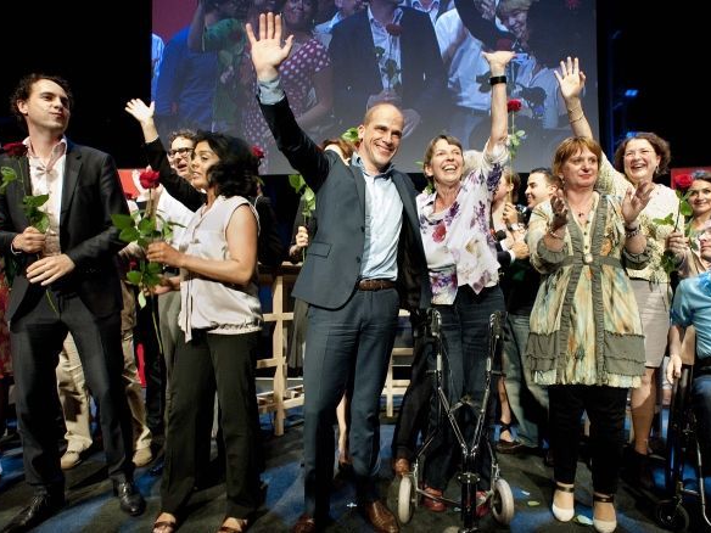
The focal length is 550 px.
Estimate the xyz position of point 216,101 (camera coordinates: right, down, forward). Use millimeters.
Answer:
(-1628, -1929, 6460)

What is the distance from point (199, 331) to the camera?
2382 millimetres

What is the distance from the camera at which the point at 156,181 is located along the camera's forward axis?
8.47 feet

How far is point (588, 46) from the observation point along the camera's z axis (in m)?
5.98

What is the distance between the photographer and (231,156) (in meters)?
2.47

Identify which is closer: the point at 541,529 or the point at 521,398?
the point at 541,529

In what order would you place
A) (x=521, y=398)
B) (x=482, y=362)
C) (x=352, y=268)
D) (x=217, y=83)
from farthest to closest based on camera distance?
(x=217, y=83) → (x=521, y=398) → (x=482, y=362) → (x=352, y=268)

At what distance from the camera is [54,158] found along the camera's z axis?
265 cm

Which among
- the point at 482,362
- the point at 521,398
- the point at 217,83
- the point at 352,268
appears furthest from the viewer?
the point at 217,83

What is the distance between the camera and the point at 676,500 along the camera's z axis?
239cm

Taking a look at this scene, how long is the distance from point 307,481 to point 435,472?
680mm

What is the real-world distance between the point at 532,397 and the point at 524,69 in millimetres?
4070

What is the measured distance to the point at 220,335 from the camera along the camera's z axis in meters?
2.35

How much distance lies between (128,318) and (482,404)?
2.52 metres

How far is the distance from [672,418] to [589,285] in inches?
31.1

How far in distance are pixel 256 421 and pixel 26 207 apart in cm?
137

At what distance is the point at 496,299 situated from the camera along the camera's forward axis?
271 centimetres

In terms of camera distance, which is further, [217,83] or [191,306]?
[217,83]

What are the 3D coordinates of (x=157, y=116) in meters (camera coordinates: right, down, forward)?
(-2.36, -1.79, 6.60)

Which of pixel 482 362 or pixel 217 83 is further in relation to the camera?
pixel 217 83

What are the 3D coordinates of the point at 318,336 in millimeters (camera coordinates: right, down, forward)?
(-154, 292, 2291)

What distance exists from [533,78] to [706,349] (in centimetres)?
426

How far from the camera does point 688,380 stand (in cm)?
257
